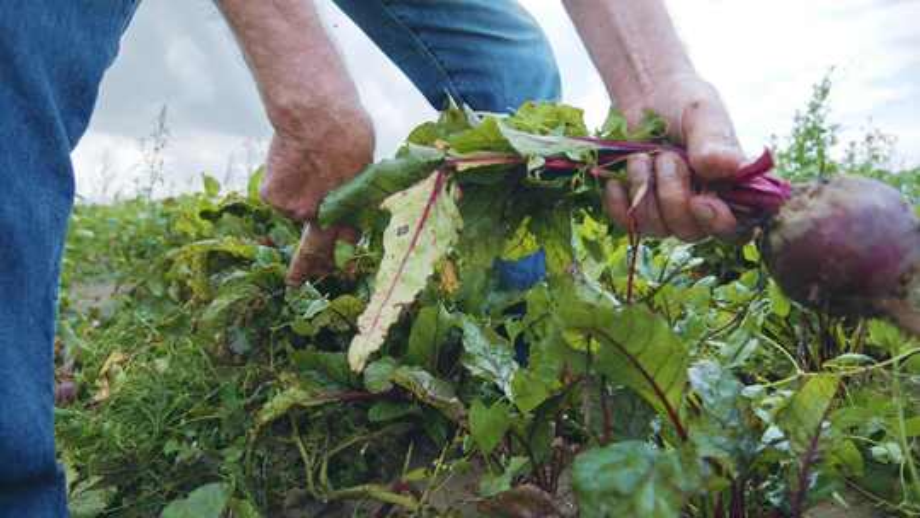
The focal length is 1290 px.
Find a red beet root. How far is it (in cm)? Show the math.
Position in the image: (847, 249)
Edge pixels: (777, 213), (919, 287)
Span in the image = √((919 − 777)² + (287 − 213)²) = 160 px
Actual span ≈ 11.1 cm
Distance = focal length × actual span / span in the image = 1290 × 11.1 / 160 = 89.5 cm
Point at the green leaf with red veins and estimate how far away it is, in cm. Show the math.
Position in the image: (406, 258)
Edge pixels: (355, 370), (445, 174)
Span in the image = √((445 − 355)² + (370 − 174)²) = 216 px
Actual span ≈ 15.9 cm
Distance = focal length × actual span / span in the image = 1290 × 15.9 / 216 = 95.0 cm
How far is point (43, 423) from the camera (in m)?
0.950
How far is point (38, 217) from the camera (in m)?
0.950
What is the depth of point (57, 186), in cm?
97.3
